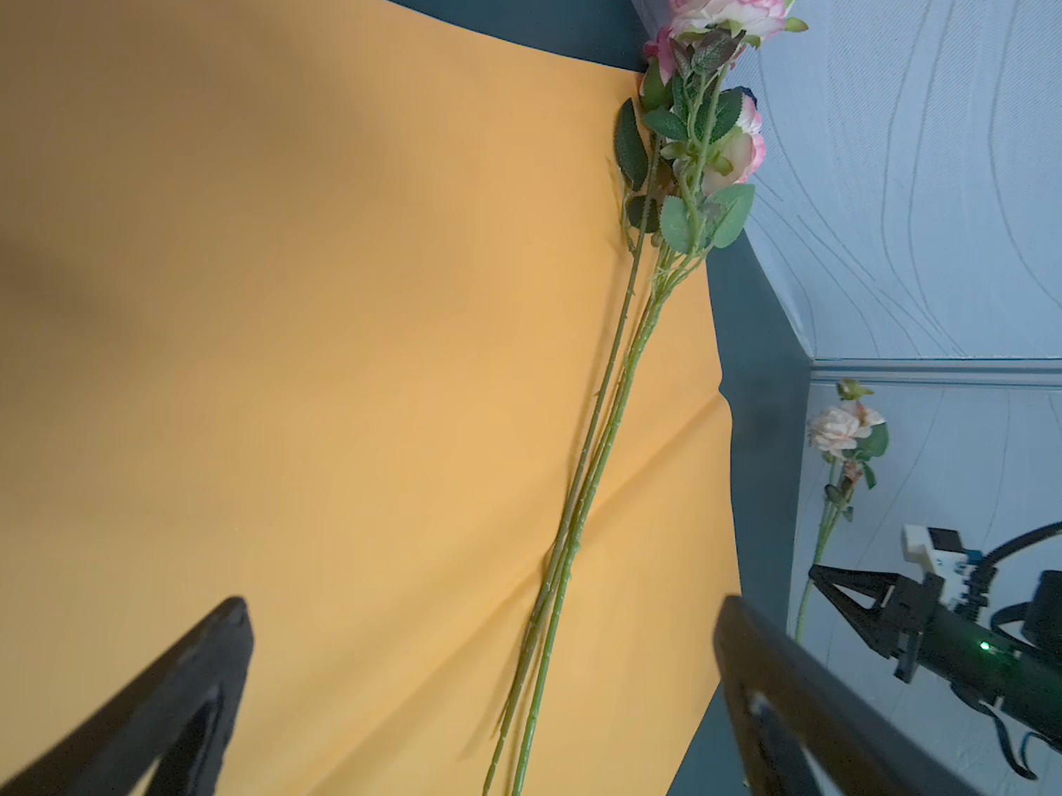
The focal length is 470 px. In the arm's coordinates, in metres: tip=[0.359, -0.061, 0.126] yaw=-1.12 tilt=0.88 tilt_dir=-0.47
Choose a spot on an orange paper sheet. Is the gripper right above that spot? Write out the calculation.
Orange paper sheet: pixel (219, 256)
Going straight down, the gripper lands at: (264, 512)
Gap right in the image ≈ -0.016 m
Gap up in the image ≈ 0.087 m
Image right, in the arm's axes = (cos(yaw), sin(yaw)) = (cos(-1.12), sin(-1.12)) = (0.436, -0.900)
Image up, in the arm's axes = (-sin(yaw), cos(yaw)) = (0.900, 0.436)
Move = gap right · image right + gap up · image up = -0.016 · (0.436, -0.900) + 0.087 · (0.900, 0.436) = (0.071, 0.052) m
Target = tip + move = (0.359, -0.061) + (0.071, 0.052) = (0.430, -0.009) m
Length of the move = √(0.071² + 0.052²) = 0.088 m
Lined up (within 0.02 m)? 0.088 ≥ 0.02, so no
